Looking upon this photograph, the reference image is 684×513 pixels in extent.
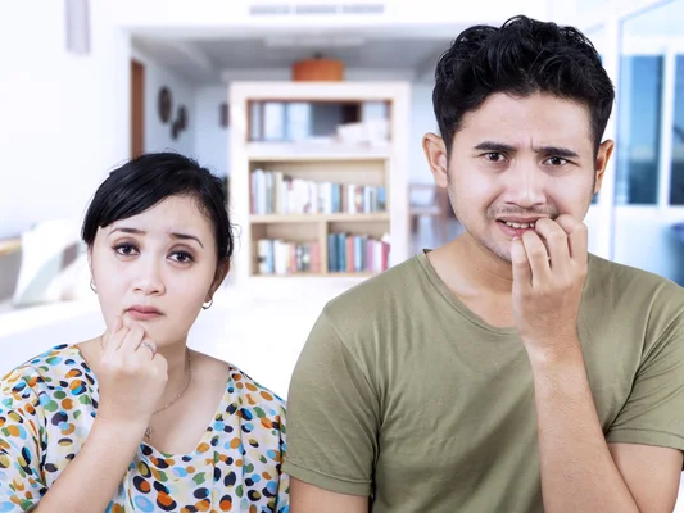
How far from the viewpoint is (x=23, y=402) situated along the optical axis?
38.3 inches

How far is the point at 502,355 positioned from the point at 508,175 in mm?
262

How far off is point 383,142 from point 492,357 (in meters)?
5.56

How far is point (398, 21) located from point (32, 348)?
5.76m

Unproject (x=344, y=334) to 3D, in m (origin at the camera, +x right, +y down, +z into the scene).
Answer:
(0.00, 0.11, 1.14)

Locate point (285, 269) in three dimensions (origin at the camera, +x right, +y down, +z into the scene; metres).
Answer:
(-0.47, 0.11, 6.52)

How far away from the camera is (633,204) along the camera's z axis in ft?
20.6

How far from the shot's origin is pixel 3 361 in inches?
144

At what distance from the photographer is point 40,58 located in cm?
685

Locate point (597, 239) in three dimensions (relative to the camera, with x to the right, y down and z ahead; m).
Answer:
(2.11, -0.14, 6.52)

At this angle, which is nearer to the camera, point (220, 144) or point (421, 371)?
point (421, 371)

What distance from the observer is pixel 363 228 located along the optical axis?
675cm

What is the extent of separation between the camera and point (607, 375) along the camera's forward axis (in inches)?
44.9

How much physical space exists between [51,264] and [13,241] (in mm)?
430

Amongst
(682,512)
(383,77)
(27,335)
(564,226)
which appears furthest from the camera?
(383,77)

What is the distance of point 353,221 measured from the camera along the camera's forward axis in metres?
6.73

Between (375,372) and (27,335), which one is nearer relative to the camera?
(375,372)

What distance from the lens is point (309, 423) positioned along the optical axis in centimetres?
113

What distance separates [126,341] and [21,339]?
3574 mm

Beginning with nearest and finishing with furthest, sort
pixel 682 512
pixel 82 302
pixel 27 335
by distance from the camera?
pixel 682 512, pixel 27 335, pixel 82 302

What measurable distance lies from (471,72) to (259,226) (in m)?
5.56

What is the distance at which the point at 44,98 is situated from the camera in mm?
6968

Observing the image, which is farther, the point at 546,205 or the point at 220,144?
the point at 220,144
